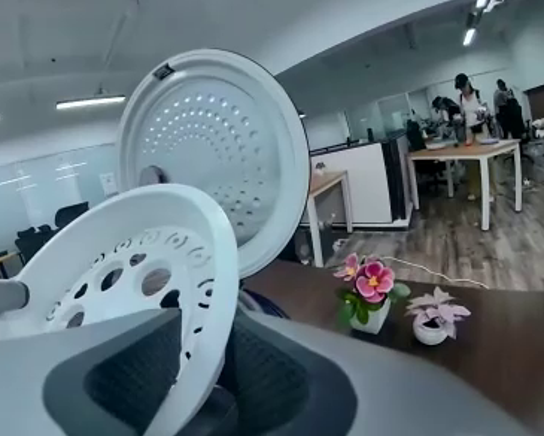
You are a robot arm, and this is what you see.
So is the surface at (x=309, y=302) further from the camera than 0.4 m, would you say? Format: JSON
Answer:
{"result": true}
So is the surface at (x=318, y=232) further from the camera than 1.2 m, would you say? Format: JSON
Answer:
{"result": true}
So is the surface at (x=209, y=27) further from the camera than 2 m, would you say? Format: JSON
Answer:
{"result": true}
